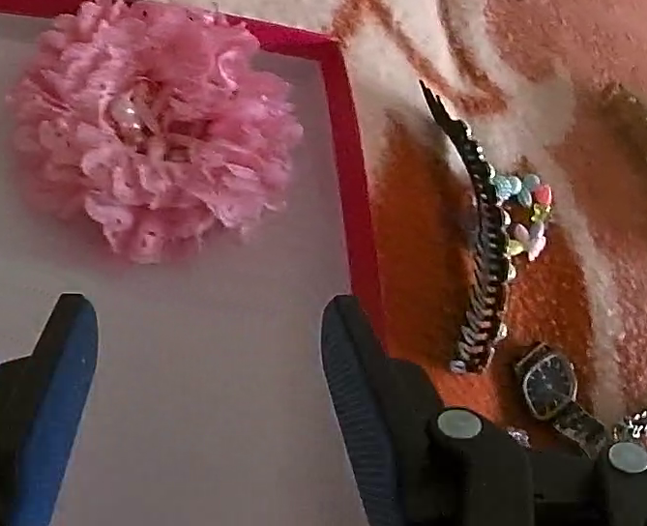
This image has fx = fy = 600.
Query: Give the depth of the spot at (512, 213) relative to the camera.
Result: 29.2 centimeters
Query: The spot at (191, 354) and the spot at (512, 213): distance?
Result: 18.1 centimeters
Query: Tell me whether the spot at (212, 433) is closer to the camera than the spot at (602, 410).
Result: Yes
